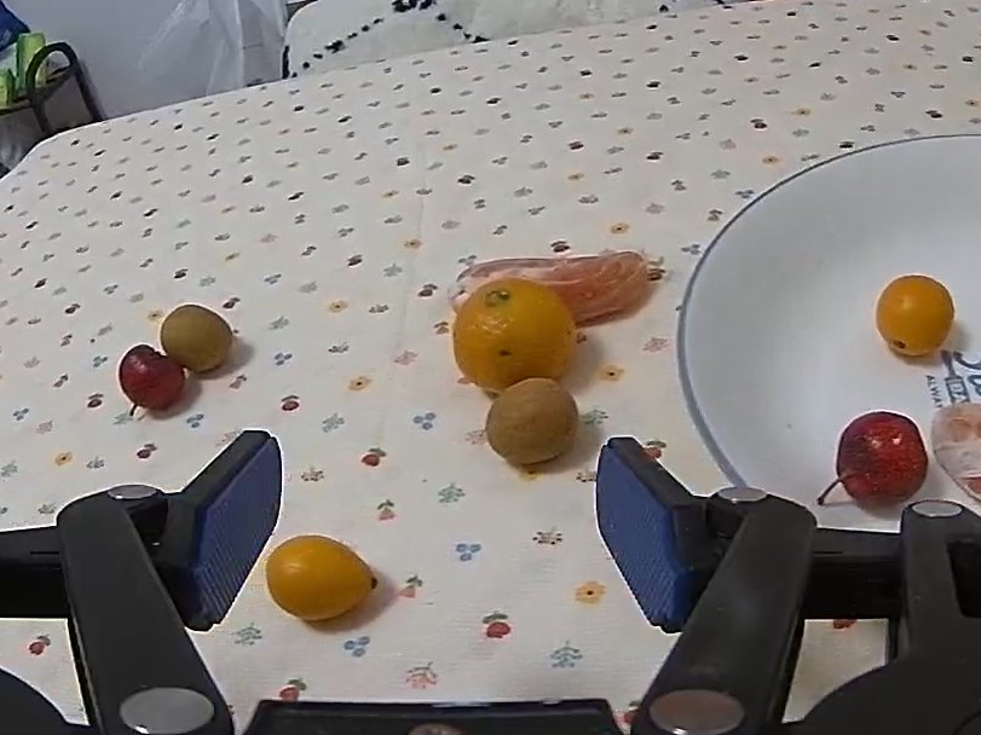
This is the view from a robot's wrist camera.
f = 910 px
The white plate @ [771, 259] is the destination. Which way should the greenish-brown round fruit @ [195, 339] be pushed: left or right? right
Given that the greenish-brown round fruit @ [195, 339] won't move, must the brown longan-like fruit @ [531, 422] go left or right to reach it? left
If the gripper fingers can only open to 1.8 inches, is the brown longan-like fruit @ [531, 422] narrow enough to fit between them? yes
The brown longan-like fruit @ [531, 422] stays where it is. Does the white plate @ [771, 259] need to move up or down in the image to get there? down
